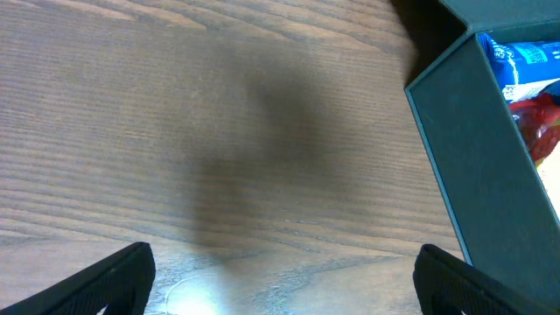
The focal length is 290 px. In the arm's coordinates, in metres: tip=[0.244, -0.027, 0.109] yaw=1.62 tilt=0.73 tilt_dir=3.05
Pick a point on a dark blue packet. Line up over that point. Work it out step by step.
Dark blue packet: at (523, 61)
Where the gripper would land: (258, 245)
Offset right in the image ≈ 0.171 m
Offset up in the image ≈ 0.123 m
Image right, in the arm's axes = (cos(yaw), sin(yaw)) = (cos(1.62), sin(1.62)) = (-0.049, 0.999)
Image up, in the arm's axes = (-sin(yaw), cos(yaw)) = (-0.999, -0.049)
Move = offset right × image right + offset up × image up = 0.171 × (-0.049, 0.999) + 0.123 × (-0.999, -0.049) = (-0.131, 0.165) m
New position = tip + move = (0.244, -0.027) + (-0.131, 0.165) = (0.113, 0.138) m
Distance to move = √((-0.131)² + 0.165²) = 0.211 m
Already lined up (within 0.02 m)? 0.211 ≥ 0.02, so no
